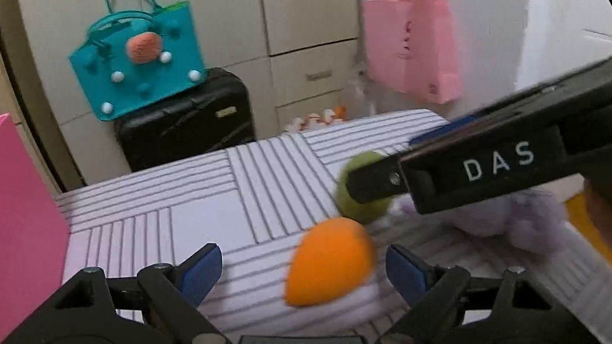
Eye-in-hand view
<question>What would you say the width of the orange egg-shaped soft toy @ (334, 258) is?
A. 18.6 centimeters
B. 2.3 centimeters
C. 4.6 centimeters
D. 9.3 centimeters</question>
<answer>C</answer>
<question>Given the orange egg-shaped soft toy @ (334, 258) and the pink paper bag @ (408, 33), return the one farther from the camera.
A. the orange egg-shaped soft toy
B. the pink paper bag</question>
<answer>B</answer>
